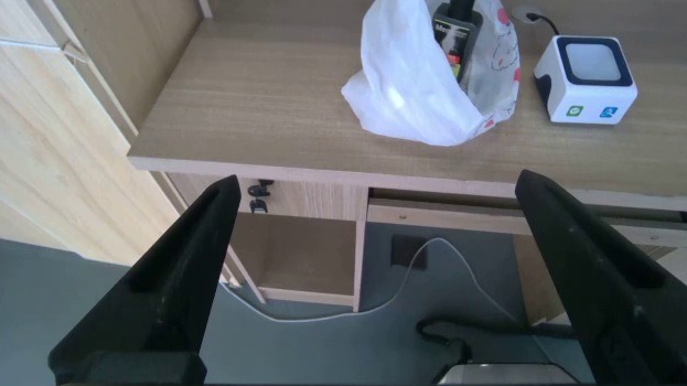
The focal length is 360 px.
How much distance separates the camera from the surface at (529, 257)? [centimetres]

102.7 cm

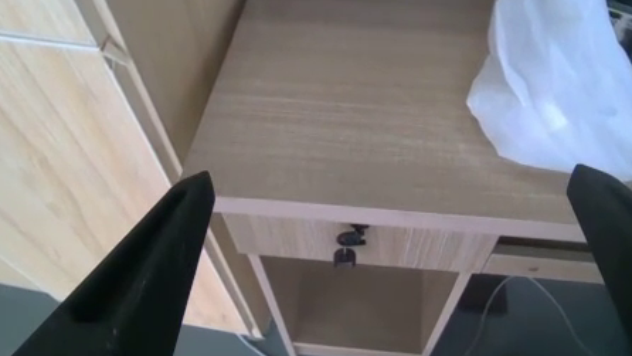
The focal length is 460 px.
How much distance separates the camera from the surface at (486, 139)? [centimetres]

45.2 cm

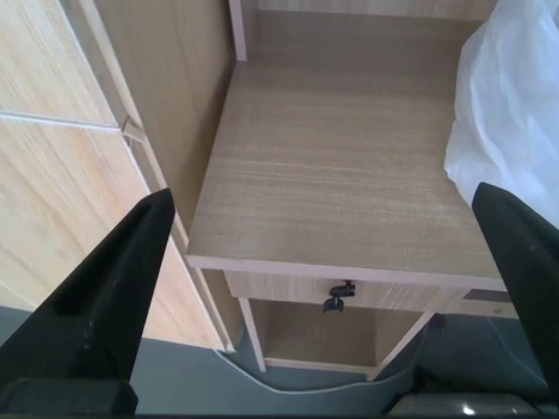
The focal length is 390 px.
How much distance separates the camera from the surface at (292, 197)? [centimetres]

42.7 cm

